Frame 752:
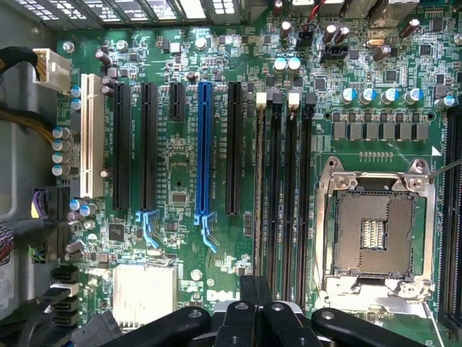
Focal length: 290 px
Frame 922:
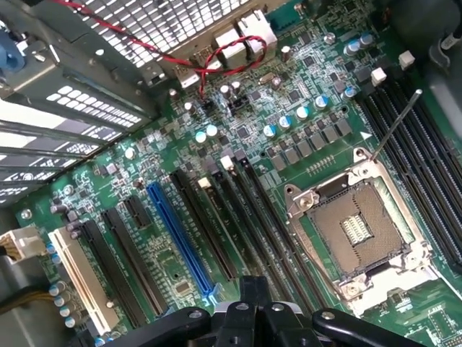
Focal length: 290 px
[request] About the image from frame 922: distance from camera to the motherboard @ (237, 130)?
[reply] Roughly 21.2 centimetres
